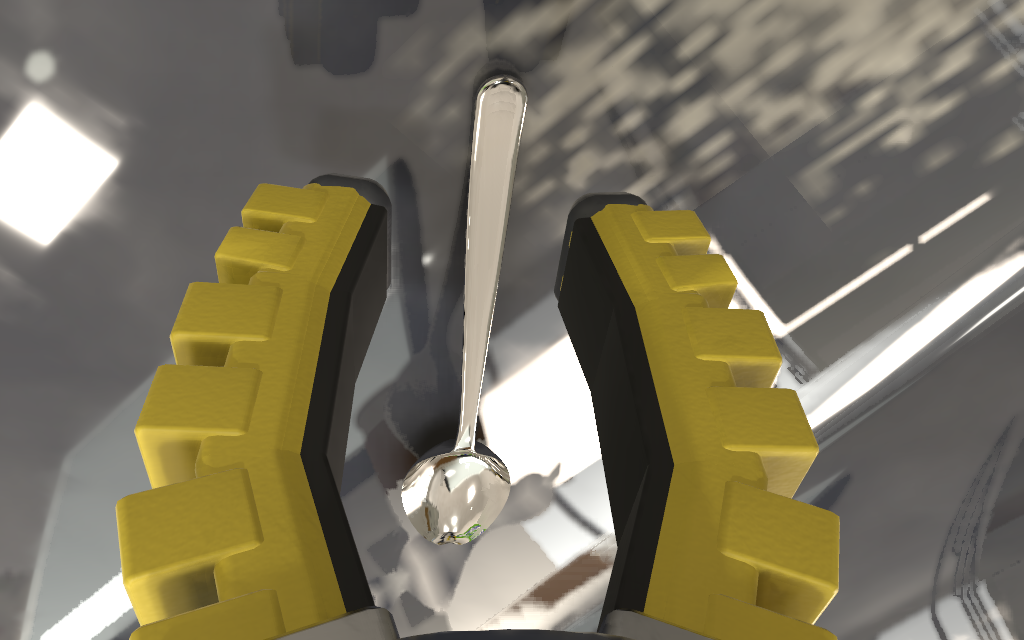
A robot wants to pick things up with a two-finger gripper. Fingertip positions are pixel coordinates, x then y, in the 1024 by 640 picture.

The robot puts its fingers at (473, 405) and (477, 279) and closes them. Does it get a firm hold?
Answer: No

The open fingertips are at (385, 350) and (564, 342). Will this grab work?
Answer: Yes

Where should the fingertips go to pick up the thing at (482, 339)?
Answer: [[405, 390], [525, 387]]

